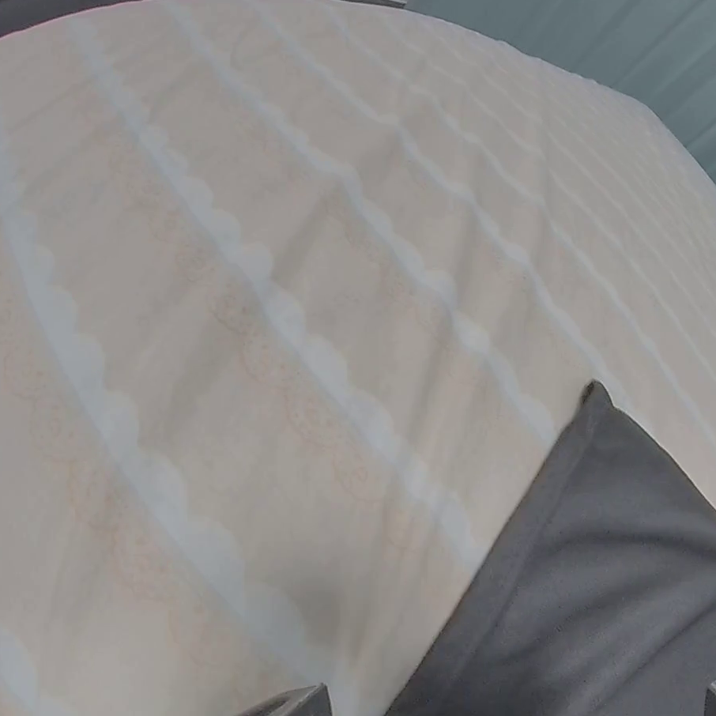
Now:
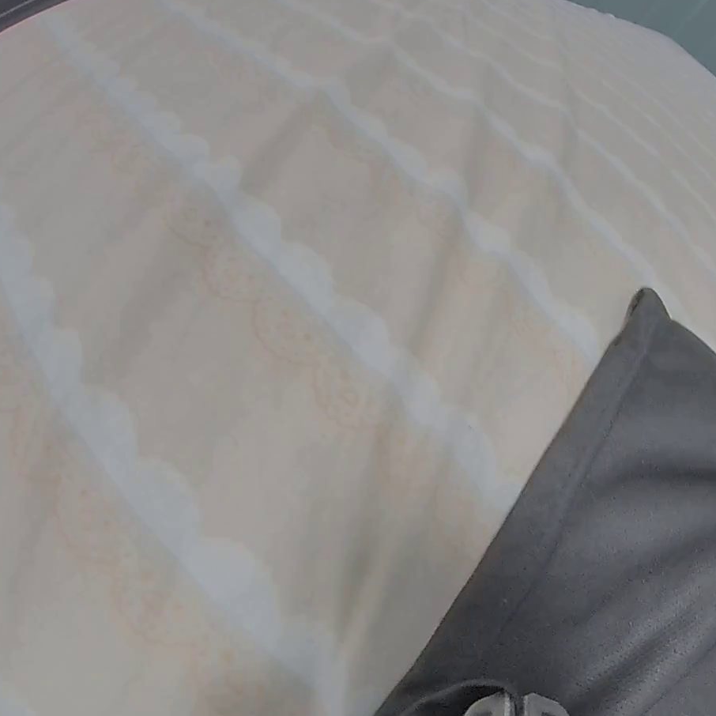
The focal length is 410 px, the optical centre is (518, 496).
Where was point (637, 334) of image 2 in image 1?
[585, 423]
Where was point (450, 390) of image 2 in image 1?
[438, 472]
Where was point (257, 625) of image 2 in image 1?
[289, 652]
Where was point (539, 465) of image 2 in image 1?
[503, 533]
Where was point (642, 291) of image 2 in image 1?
[592, 384]
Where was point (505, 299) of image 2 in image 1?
[482, 393]
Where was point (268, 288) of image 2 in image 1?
[296, 376]
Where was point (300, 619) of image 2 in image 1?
[322, 648]
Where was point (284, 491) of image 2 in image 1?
[311, 548]
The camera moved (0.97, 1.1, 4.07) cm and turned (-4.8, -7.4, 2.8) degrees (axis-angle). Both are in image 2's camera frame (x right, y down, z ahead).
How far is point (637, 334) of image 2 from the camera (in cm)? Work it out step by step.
In image 1: (585, 423)
Lens distortion: too large to triangulate
Depth ≈ 17.6 cm
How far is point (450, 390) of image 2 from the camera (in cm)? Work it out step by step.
In image 1: (438, 472)
Lens distortion: small
Without the rotation = (438, 472) rotated by (4.8, 7.4, -2.8) degrees = (490, 441)
Disparity in y = 441 - 390 = 51 px
Pixels from centre = 441 - 496 = -55 px
Depth = (focal length × move down - pixels from centre × move ahead) / disparity = (410 × 1.1 - (-55) × 4.07) / 51 = (451 - (-223.85)) / 51 = 674.85 / 51 = 13.2 cm
